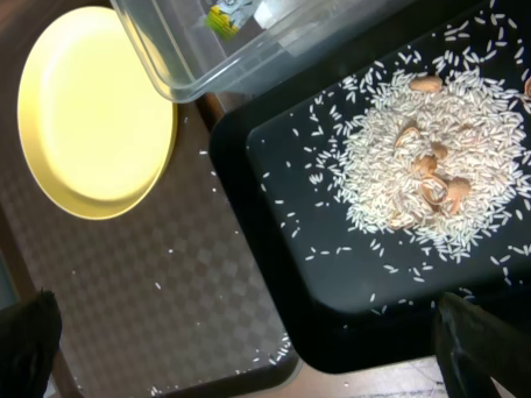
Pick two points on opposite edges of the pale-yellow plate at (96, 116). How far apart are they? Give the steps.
Actual span ≈ 17.9 cm
Opposite edges: (39, 38), (140, 200)
Span in the image = √((140 − 39)² + (200 − 38)²) = 191 px
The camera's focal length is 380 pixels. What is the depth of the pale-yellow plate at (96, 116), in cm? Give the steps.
Distance = focal length × actual span ÷ span in the image = 380 × 17.9 ÷ 191 = 35.6 cm
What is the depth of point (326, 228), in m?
0.272
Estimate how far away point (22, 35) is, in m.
0.380
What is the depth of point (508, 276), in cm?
22.8
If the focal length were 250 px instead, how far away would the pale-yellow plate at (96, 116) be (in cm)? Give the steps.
Distance = focal length × actual span ÷ span in the image = 250 × 17.9 ÷ 191 = 23.4 cm
